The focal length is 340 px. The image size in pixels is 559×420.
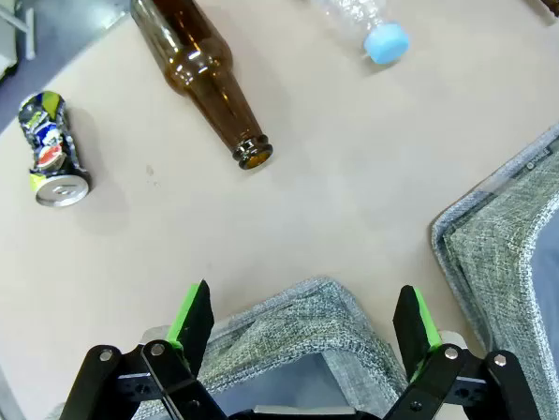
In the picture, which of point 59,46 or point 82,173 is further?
point 59,46

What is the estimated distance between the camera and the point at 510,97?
232 mm

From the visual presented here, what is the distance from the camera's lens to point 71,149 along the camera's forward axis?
0.808 ft

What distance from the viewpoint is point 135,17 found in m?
0.246

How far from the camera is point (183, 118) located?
263mm

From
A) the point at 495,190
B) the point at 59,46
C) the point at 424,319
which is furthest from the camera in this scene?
the point at 59,46

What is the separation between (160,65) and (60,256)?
0.189 meters

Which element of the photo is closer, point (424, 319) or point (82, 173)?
point (424, 319)

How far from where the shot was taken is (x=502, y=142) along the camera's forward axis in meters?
0.229

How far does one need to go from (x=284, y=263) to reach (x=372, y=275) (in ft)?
0.208

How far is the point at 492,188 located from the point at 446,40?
13.4 cm

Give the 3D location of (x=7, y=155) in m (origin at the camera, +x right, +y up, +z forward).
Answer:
(-0.303, 0.064, 0.288)

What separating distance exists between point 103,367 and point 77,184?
21.2cm

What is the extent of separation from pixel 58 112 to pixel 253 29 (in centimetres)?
18.3

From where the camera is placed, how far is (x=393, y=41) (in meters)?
0.225

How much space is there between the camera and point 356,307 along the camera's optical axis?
0.225m

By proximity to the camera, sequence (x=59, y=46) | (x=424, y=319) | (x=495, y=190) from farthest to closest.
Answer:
1. (x=59, y=46)
2. (x=495, y=190)
3. (x=424, y=319)

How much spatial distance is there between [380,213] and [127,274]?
0.202 meters

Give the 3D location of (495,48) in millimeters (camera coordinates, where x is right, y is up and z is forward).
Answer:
(194, 149, 239)

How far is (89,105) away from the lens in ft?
0.911

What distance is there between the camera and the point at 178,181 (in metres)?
0.257

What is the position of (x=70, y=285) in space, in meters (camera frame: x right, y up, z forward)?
(-0.186, -0.065, 0.257)

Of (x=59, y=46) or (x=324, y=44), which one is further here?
(x=59, y=46)
